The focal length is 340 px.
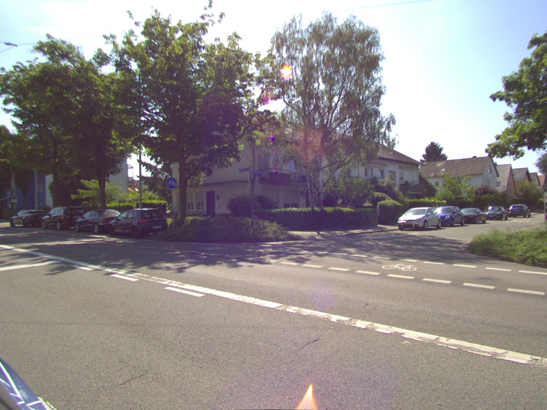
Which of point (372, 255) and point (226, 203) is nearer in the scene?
point (372, 255)

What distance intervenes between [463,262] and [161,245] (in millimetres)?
10997

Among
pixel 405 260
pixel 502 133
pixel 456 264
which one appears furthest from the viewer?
pixel 502 133

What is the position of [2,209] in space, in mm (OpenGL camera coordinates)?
(-38657, -651, -49092)

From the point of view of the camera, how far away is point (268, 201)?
79.7 ft

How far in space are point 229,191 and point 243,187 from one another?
173cm

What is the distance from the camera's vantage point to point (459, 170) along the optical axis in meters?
63.5

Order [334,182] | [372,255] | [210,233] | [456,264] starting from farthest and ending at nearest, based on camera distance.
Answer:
[334,182]
[210,233]
[372,255]
[456,264]

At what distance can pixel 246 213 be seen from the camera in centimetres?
2167

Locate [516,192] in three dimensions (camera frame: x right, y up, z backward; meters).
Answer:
(49.39, 2.37, -68.91)

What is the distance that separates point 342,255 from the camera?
1012 cm

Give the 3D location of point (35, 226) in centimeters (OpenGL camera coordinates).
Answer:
(-1944, -173, -2808)

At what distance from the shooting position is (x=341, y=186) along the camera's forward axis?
83.7 ft

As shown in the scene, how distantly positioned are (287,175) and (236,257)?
17.4 meters

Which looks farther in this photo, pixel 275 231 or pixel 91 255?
pixel 275 231

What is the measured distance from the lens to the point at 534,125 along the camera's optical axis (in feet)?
49.7

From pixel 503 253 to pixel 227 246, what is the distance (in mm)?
9062

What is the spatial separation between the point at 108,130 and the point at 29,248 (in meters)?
13.6

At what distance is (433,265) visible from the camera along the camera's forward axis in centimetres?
829

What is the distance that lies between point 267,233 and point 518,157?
534 inches

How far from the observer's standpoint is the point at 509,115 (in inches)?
648

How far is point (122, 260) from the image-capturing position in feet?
31.0
